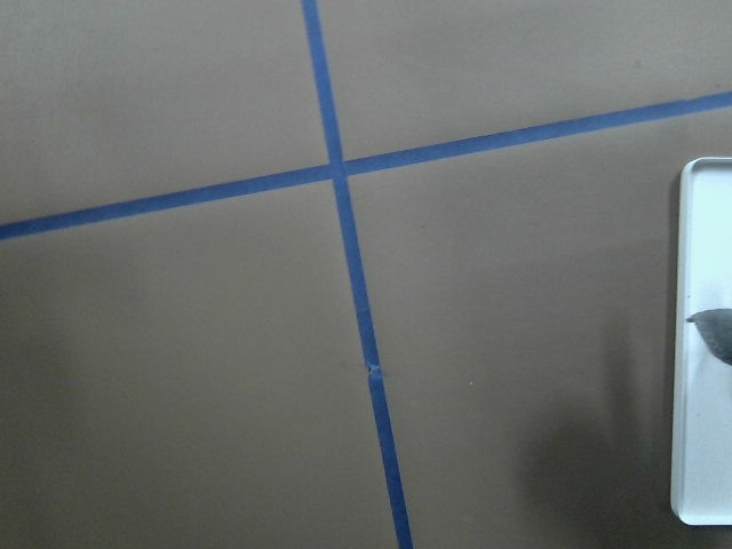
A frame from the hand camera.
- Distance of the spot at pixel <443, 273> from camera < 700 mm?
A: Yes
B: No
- A
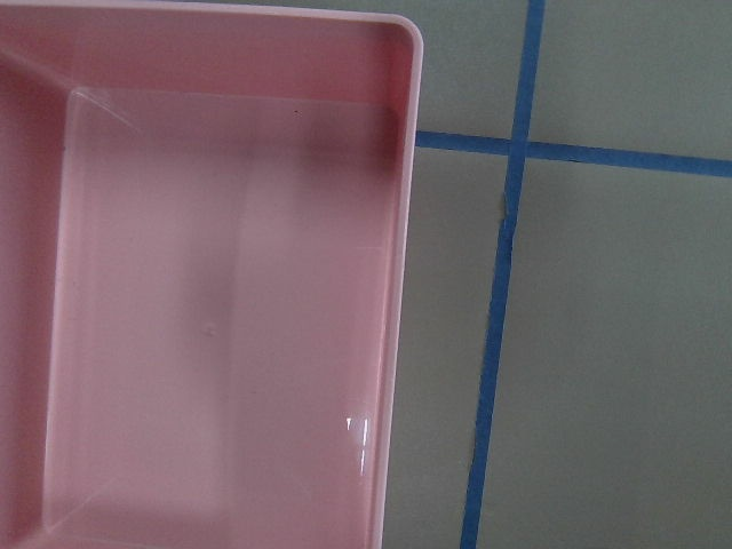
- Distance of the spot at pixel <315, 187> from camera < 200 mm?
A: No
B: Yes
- A
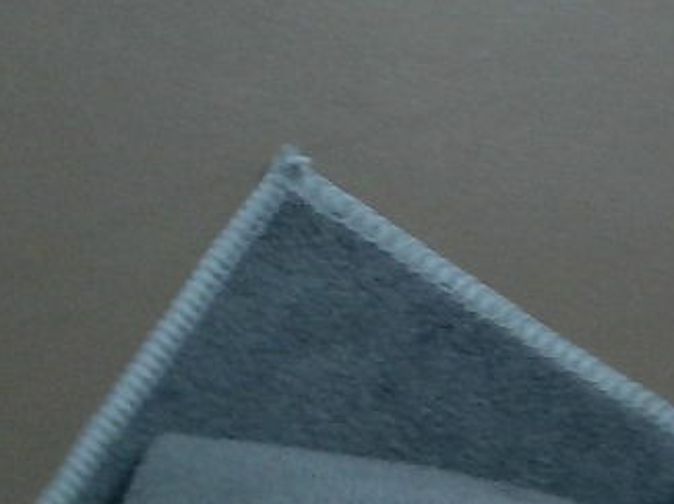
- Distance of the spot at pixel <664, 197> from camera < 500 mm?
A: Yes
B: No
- A
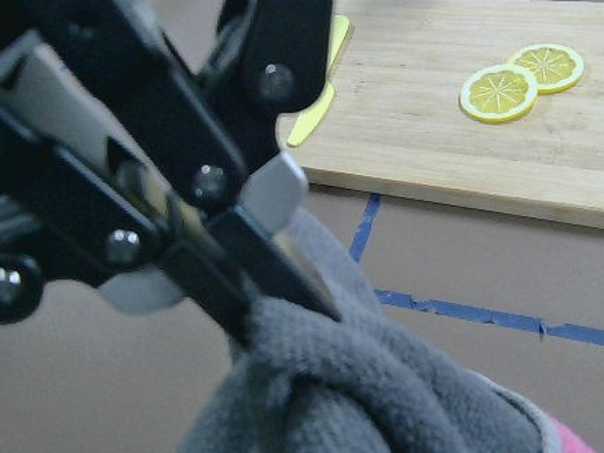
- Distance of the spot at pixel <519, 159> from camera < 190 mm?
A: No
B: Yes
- A
